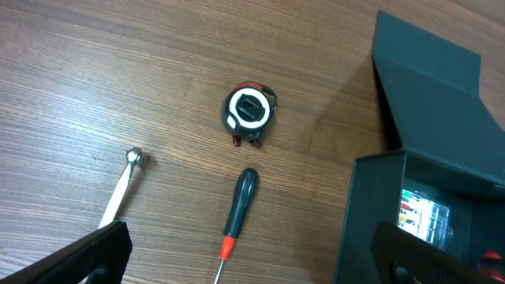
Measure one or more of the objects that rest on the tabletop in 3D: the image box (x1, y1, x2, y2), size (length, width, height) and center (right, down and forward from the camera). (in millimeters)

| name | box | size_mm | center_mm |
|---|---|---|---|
| tape measure | [222, 81, 277, 147] | [84, 55, 38] | [-4, -37, 295] |

